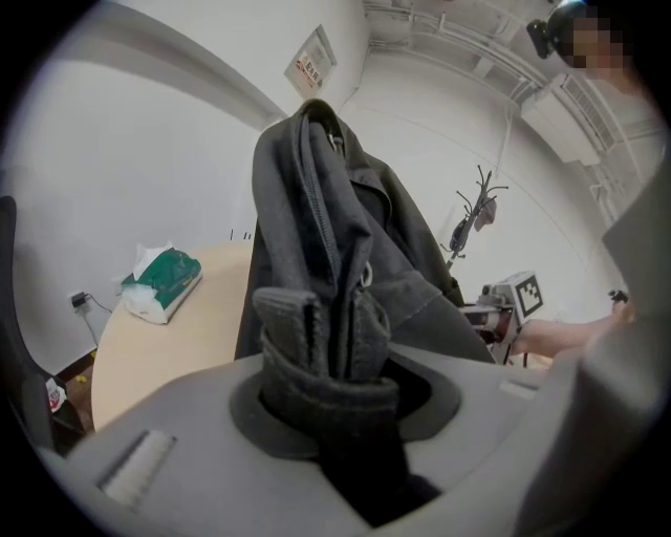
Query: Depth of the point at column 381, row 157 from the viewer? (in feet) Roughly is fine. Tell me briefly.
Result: Maybe 4 ft.
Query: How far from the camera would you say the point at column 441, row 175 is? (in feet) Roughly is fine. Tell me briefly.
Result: Roughly 4 ft.
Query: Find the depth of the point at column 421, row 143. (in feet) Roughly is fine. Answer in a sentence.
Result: That's 4 ft.
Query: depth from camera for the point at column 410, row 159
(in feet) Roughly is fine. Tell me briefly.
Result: Looks like 4 ft.
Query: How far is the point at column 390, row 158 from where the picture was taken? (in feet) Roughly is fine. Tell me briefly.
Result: Looks like 4 ft.
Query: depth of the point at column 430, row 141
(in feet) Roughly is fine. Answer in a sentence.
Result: The depth is 4 ft.
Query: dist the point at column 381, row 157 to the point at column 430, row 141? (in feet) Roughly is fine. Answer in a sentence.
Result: The distance is about 2 ft.
